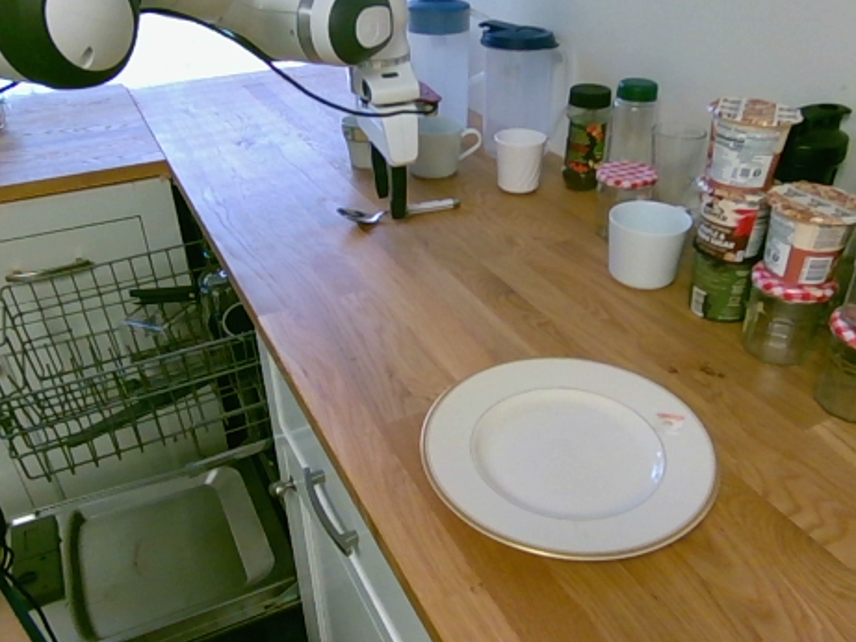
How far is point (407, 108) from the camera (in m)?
0.920
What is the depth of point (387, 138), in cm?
92.0
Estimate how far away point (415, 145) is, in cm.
93.5
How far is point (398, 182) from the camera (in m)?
0.998
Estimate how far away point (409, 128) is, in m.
0.923
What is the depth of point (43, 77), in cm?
50.8
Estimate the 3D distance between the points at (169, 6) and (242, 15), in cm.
21.1
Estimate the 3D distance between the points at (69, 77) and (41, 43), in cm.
2.9
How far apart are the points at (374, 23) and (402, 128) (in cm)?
13.0
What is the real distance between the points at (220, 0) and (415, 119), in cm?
31.0
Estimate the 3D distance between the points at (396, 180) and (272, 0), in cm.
27.1
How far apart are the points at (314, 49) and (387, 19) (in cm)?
9.7
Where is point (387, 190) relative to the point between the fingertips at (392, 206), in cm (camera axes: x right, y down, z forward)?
-1.1, -3.0, 2.7
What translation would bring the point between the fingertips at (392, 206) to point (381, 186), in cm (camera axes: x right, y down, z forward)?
-1.9, -3.5, 2.1
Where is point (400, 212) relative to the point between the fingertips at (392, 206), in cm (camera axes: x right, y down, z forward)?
1.4, 1.6, -4.5
